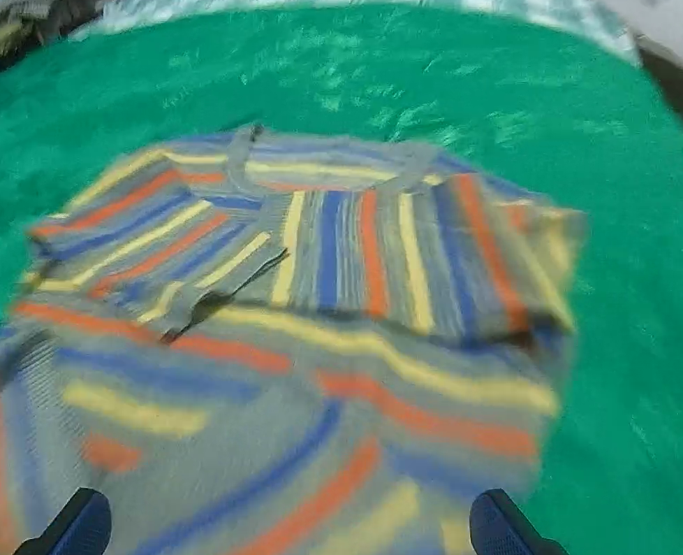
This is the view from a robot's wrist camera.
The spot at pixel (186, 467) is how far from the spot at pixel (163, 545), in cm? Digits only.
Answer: 4.1
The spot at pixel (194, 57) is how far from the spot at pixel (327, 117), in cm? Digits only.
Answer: 37.3
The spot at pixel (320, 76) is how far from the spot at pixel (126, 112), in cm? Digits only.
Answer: 25.4
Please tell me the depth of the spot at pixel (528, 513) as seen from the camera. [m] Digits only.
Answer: 0.171
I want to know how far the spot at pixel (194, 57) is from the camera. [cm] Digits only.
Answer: 63.0
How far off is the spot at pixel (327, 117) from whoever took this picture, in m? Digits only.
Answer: 0.420
